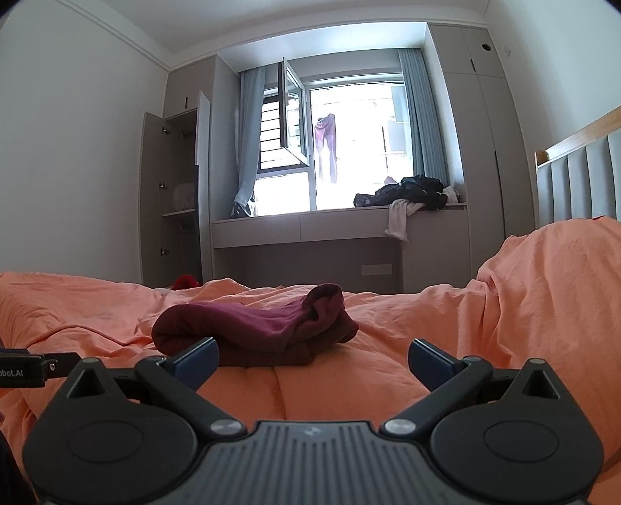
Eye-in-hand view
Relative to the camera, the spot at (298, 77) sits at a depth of 2.513 m.
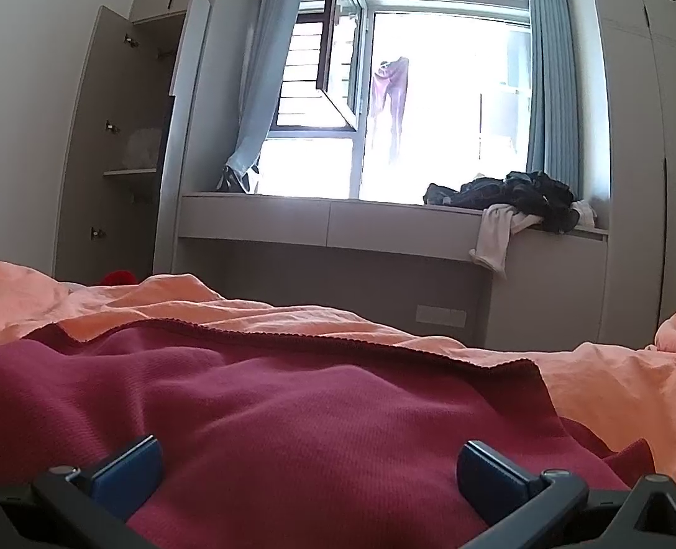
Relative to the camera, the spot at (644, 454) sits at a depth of 0.200 m.
